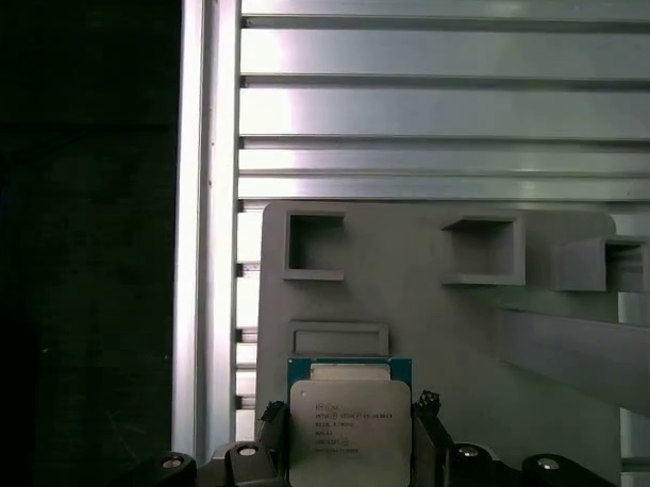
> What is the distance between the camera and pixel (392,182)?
About 0.27 m from the camera.
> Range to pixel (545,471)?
Approximately 0.10 m.
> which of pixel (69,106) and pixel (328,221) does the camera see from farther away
I'd go with pixel (69,106).
